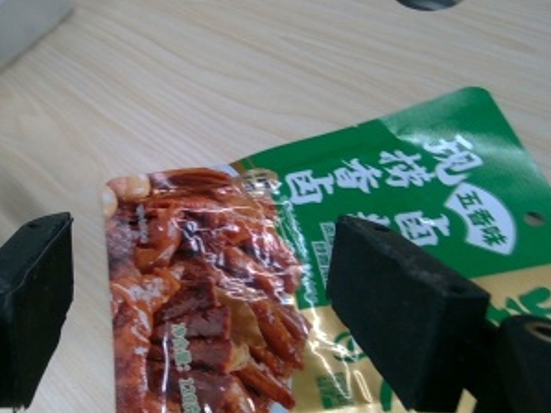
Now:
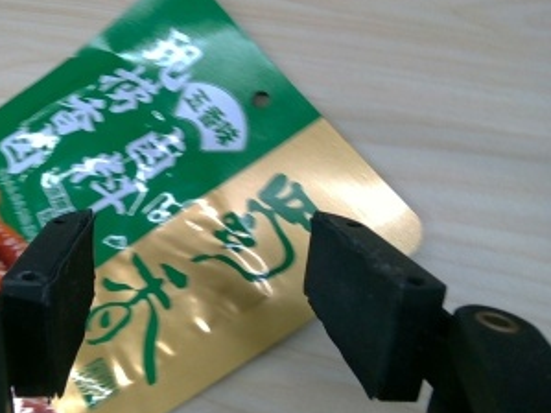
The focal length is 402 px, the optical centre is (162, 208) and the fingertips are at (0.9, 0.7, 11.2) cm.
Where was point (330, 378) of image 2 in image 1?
out of view
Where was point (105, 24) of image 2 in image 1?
[394, 110]
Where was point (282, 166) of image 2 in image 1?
[547, 282]
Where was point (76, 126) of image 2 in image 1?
[354, 184]
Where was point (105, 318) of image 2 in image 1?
[351, 343]
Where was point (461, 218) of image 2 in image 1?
out of view
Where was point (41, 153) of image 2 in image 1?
[321, 196]
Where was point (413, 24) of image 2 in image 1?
out of view
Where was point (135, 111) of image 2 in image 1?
[406, 189]
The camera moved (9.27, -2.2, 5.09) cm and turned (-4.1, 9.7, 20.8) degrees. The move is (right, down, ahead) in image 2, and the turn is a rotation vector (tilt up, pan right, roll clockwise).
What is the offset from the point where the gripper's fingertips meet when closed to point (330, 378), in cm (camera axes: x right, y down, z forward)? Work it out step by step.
Match in image 1: out of view, so can't triangulate
Estimated depth ≈ 13.5 cm
Right of the camera = (x - centre x) * depth / focal length = (330 - 162) * 13.5 / 402 = 5.6 cm
Down from the camera = (y - centre y) * depth / focal length = (378 - 208) * 13.5 / 402 = 5.7 cm
Offset = (right, down, depth) - fingertips = (5.6, 5.7, 13.5) - (0.9, 0.7, 11.2) = (4.7, 5.0, 2.3) cm
Would the fingertips close on that exact spot? no
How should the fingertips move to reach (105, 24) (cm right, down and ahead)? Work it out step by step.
Match in image 1: (394, 110)
Lens distortion: small
Without the rotation = (394, 110) rotated by (4.1, -9.7, -20.8) degrees = (265, 26)
Disparity in x = 265 - 105 = 160 px
Pixels from centre = 265 - 162 = 103 px
Depth = (focal length * move right - pixels from centre * move ahead) / disparity = (402 * 9.27 - 103 * 5.09) / 160 = (3726.54 - 524.27) / 160 = 3202.27 / 160 = 20.0 cm
Right of the camera = (x - centre x) * depth / focal length = (105 - 162) * 20.0 / 402 = -2.8 cm
Down from the camera = (y - centre y) * depth / focal length = (24 - 208) * 20.0 / 402 = -9.2 cm
Offset = (right, down, depth) - fingertips = (-2.8, -9.2, 20.0) - (0.9, 0.7, 11.2) = (-3.7, -9.9, 8.8) cm
Would the fingertips close on that exact spot? no
